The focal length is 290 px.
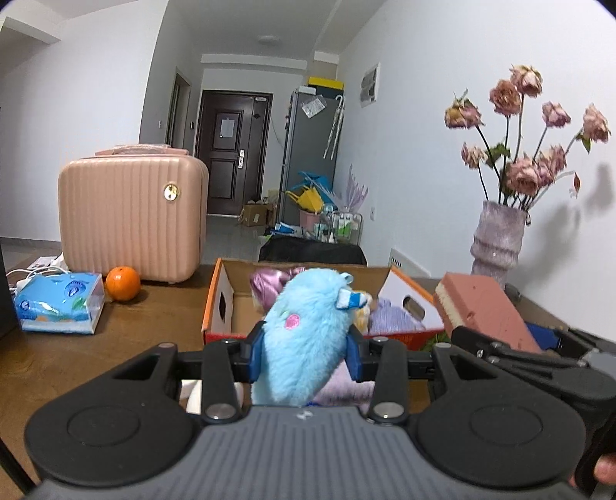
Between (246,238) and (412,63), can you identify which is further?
(246,238)

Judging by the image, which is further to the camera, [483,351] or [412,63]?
[412,63]

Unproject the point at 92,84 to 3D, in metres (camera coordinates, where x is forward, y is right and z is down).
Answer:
(1.854, -2.114, -1.716)

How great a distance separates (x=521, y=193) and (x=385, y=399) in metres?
0.567

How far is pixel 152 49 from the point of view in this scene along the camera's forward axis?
189.1cm

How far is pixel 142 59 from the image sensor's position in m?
1.903

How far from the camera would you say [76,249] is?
16.98 inches

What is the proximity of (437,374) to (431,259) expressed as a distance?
1.306 m

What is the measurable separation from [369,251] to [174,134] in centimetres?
315.0

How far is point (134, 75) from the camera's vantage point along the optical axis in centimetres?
194.9

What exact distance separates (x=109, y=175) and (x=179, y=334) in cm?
30.6

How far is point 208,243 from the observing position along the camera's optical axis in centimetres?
328.9

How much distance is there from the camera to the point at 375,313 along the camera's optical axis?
42.1 cm

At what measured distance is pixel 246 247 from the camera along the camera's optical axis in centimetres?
329.9

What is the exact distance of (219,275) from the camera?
0.424m

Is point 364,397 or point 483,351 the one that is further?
point 364,397

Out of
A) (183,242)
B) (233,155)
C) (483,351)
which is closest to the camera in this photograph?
(483,351)

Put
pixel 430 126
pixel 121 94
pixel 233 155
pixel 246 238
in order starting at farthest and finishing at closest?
pixel 233 155 → pixel 246 238 → pixel 121 94 → pixel 430 126

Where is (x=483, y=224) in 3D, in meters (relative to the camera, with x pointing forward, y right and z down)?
(0.606, 0.434, -0.080)

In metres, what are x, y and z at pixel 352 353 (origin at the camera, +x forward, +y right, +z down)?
(0.113, 0.019, 0.039)

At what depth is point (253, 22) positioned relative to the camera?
2.512 metres

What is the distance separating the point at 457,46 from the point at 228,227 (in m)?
3.640

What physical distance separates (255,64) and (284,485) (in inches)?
190.29
